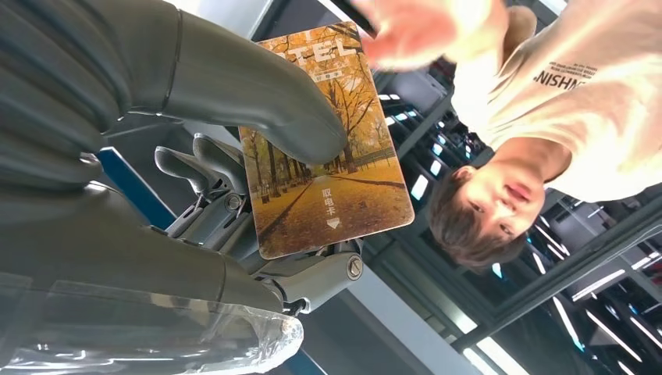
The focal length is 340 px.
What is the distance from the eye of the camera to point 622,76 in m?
0.57

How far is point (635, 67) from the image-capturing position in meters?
0.56

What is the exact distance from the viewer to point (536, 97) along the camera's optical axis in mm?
625

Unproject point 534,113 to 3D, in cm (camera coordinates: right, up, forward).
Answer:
(38.7, 14.8, 63.2)

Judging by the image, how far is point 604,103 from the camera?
590 mm

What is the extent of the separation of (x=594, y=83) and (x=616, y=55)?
0.164ft

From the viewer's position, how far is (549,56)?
0.60 meters

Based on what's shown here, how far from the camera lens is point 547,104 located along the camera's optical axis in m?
0.62

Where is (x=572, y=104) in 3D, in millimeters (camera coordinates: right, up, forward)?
(442, 160, 606)

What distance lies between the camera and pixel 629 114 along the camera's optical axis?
0.58 m

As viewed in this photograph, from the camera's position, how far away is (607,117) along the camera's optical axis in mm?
594

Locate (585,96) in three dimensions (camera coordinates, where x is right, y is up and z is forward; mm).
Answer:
(459, 172, 598)

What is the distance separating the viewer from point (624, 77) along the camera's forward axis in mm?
570
